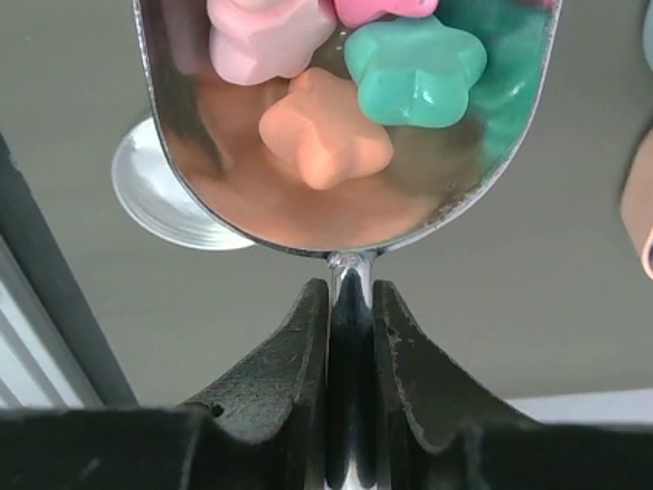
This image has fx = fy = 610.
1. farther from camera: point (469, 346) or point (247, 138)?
Point (469, 346).
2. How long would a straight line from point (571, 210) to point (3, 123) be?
28.4 cm.
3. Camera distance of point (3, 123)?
27.5 cm.
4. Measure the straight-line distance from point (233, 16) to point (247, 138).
2.5 cm.
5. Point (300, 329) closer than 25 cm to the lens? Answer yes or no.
Yes.
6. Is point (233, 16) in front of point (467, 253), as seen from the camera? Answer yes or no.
Yes.
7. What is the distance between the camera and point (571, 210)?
32.4 cm.
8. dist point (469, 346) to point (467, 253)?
9.8 cm.
